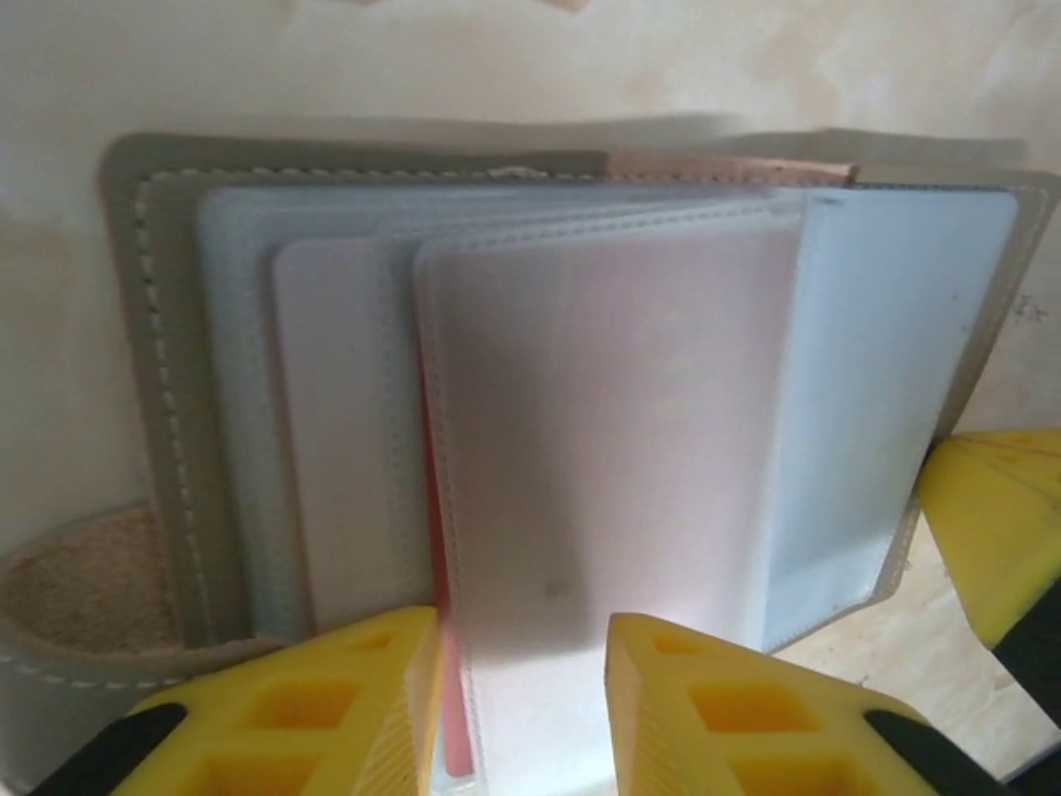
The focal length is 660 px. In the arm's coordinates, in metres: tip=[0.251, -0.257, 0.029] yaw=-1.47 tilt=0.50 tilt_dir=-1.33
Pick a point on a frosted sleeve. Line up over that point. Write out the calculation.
Frosted sleeve: pixel (612, 431)
Spot straight below the gripper: (513, 626)
Offset right in the picture ~ 0.016 m
Offset up in the picture ~ 0.029 m
Picture right, in the arm's axes = (cos(yaw), sin(yaw)) = (cos(-1.47), sin(-1.47)) = (0.101, -0.995)
Picture up, in the arm's axes = (-sin(yaw), cos(yaw)) = (0.995, 0.101)
Move = offset right * picture right + offset up * picture up = 0.016 * (0.101, -0.995) + 0.029 * (0.995, 0.101) = (0.030, -0.013) m
Goal = tip + move = (0.251, -0.257) + (0.030, -0.013) = (0.281, -0.270) m
Distance to move = sqrt(0.030**2 + (-0.013)**2) = 0.033 m
Lined up to begin with (within 0.02 m)? 0.033 >= 0.02, so no
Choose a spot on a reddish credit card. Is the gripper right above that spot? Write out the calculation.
Reddish credit card: pixel (436, 548)
Spot straight below the gripper: (513, 626)
Offset right in the picture ~ -0.010 m
Offset up in the picture ~ 0.016 m
Picture right, in the arm's axes = (cos(yaw), sin(yaw)) = (cos(-1.47), sin(-1.47)) = (0.101, -0.995)
Picture up, in the arm's axes = (-sin(yaw), cos(yaw)) = (0.995, 0.101)
Move = offset right * picture right + offset up * picture up = -0.010 * (0.101, -0.995) + 0.016 * (0.995, 0.101) = (0.015, 0.012) m
Goal = tip + move = (0.251, -0.257) + (0.015, 0.012) = (0.266, -0.245) m
Distance to move = sqrt(0.015**2 + 0.012**2) = 0.019 m
Lined up (within 0.02 m)? 0.019 < 0.02, so yes
